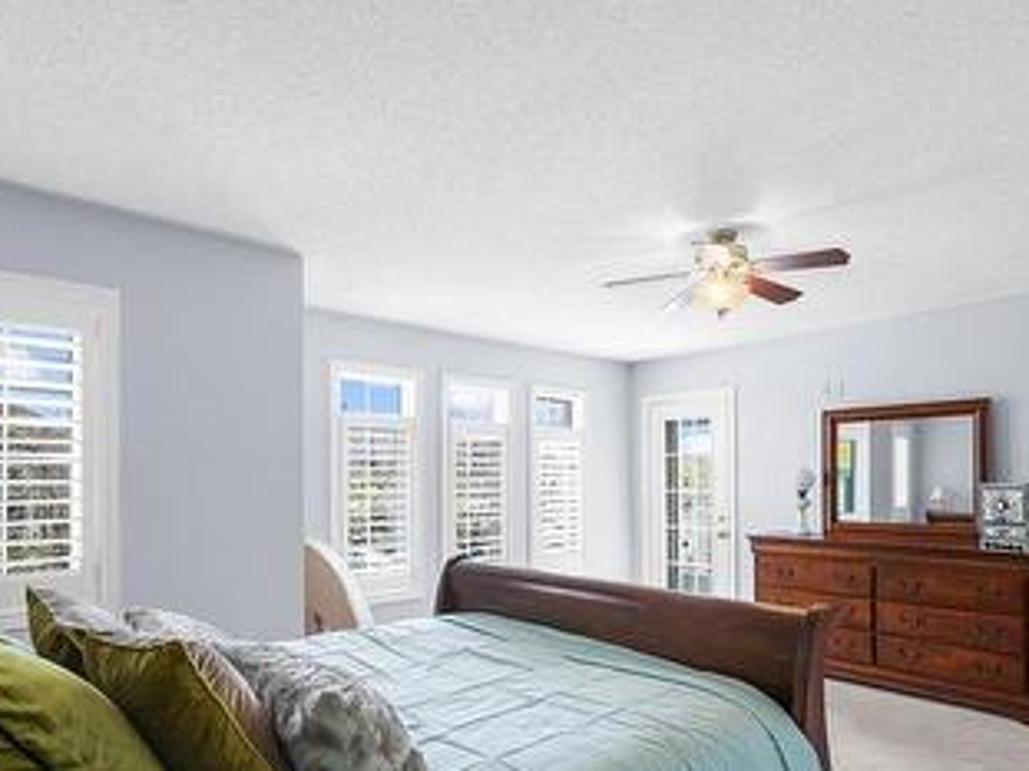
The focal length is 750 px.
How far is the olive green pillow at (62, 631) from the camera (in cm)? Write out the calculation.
Opposite edges: (27, 587), (125, 634)
Real size ≈ 21.5 cm
Apparent size = sqrt((125 - 27)^2 + (634 - 587)^2) = 109 px
Distance = focal length * real size / apparent size = 750 * 21.5 / 109 = 147.9 cm
